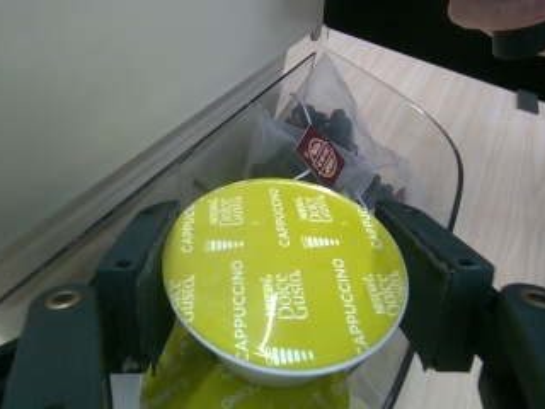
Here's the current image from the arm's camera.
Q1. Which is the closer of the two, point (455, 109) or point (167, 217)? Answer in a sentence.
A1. Between point (455, 109) and point (167, 217), the one closer to the camera is point (167, 217).

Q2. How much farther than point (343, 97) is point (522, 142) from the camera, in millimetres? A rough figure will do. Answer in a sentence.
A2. Behind point (343, 97), at a greater camera distance, sits point (522, 142), by 207 millimeters.

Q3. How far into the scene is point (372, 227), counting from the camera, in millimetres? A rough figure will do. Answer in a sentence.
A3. Looking through the camera, point (372, 227) is about 87 millimeters away.

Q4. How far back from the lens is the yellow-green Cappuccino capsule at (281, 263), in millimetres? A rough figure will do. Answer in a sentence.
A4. The estimated depth of the yellow-green Cappuccino capsule at (281, 263) from the camera is 77 millimeters.

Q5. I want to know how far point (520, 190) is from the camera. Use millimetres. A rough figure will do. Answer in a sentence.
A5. The camera sees point (520, 190) at a depth of 321 millimeters.

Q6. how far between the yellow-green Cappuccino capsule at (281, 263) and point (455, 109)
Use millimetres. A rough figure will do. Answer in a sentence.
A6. The distance separating the yellow-green Cappuccino capsule at (281, 263) and point (455, 109) is roughly 384 millimeters.

